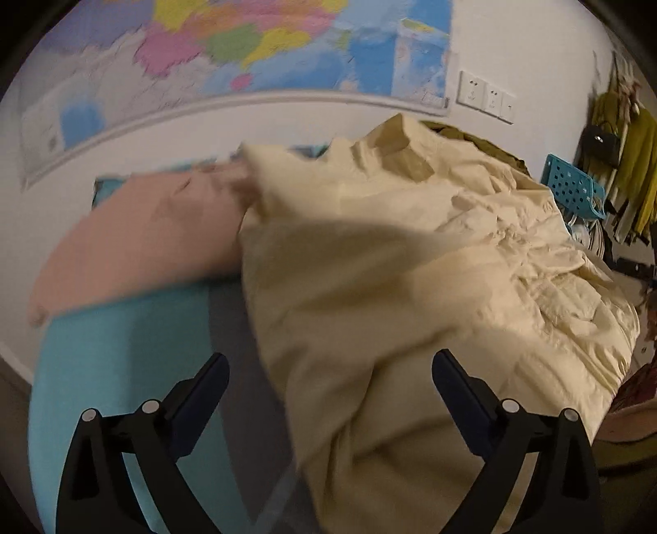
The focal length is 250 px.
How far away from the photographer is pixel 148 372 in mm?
155

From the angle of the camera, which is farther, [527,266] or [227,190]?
[227,190]

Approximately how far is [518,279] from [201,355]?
0.300 metres

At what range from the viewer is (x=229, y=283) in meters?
0.228

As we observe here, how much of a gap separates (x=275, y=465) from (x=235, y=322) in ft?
0.388

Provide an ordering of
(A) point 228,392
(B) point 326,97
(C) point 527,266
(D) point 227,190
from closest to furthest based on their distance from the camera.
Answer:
(A) point 228,392, (C) point 527,266, (D) point 227,190, (B) point 326,97

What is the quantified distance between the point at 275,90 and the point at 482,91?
0.457 meters

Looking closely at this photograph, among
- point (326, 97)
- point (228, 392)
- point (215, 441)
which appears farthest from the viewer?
point (326, 97)

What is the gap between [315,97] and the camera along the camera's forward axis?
0.330m

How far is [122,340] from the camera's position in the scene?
0.169 metres

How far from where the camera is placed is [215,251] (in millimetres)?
205

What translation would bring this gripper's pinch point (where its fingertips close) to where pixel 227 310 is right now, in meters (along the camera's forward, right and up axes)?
(0.076, -0.088, 0.011)

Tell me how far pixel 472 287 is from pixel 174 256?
0.839 feet

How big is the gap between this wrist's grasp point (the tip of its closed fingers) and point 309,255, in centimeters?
6.6

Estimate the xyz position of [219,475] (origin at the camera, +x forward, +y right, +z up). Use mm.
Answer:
(115, -70, -123)

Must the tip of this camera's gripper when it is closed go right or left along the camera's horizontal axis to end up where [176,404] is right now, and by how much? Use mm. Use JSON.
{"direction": "left", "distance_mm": 49}

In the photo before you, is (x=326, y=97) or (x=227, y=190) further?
(x=326, y=97)

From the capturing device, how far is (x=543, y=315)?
7.14 inches

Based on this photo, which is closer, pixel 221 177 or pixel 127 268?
pixel 127 268

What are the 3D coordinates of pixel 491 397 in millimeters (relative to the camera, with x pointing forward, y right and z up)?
(66, 55, -39)

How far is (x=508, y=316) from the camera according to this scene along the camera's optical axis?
171 mm

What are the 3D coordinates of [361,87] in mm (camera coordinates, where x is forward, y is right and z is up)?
(333, 54, 335)

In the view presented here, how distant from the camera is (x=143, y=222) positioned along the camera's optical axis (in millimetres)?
217

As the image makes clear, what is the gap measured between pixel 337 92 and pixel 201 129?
9.00 inches

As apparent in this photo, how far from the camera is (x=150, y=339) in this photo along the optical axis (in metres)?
0.176

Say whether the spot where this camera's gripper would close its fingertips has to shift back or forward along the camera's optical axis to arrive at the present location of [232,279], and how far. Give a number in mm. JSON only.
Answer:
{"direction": "forward", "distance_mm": 101}

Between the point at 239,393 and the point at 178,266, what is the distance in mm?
121
